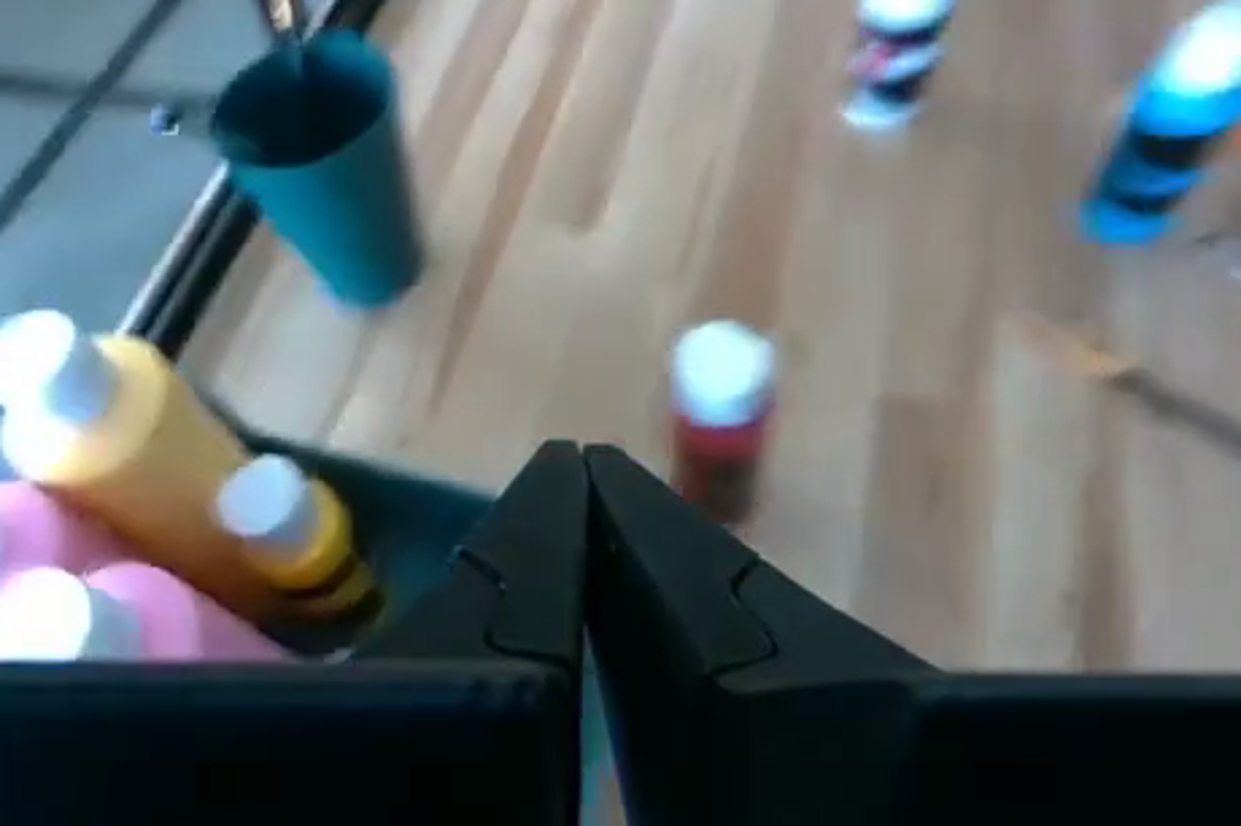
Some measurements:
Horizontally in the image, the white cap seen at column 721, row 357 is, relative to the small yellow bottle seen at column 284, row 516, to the right.
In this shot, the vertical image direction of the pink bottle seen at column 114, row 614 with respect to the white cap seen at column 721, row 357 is down.
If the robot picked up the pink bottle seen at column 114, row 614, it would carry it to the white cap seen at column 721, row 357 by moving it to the right in the frame.
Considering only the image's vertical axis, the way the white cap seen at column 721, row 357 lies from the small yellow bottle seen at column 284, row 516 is up.
